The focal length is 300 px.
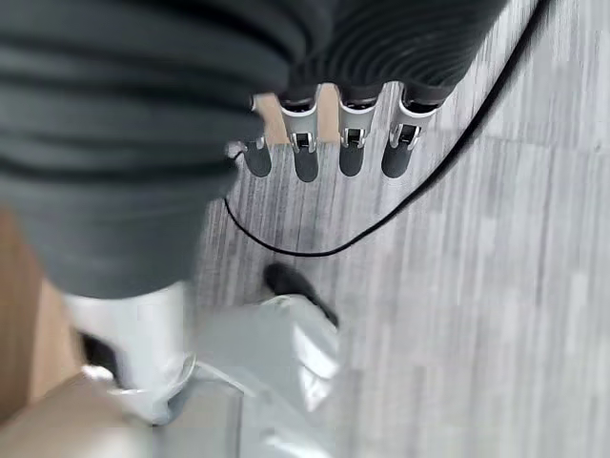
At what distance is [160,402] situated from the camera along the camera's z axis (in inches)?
4.74

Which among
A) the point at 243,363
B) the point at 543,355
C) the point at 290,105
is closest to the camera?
the point at 290,105

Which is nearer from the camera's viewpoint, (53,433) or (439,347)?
(53,433)

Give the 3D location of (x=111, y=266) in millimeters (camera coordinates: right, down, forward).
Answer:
(-37, 5, 63)

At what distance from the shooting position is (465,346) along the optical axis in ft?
2.015

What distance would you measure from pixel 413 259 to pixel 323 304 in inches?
8.17

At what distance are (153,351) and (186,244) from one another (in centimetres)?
4.2

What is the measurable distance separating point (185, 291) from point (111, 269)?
23 mm

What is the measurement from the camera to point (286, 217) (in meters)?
0.635

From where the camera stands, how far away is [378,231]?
2.052 ft

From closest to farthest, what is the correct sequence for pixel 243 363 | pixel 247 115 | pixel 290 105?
pixel 247 115 < pixel 290 105 < pixel 243 363

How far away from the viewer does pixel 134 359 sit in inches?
3.63

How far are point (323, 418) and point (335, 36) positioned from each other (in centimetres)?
69.4

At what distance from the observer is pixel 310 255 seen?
24.89 inches

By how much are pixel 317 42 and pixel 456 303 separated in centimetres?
66.7

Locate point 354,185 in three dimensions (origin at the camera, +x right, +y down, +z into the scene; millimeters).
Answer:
(134, -120, 629)

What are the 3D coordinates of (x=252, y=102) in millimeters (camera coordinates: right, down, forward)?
(-8, -31, 66)

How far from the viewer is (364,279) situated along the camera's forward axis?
0.626 m

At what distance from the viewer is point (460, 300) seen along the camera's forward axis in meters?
0.616

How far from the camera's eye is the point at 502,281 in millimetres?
613

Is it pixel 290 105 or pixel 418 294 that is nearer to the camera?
pixel 290 105

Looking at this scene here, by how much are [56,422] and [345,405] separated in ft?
1.919

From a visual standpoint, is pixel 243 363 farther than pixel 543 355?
No
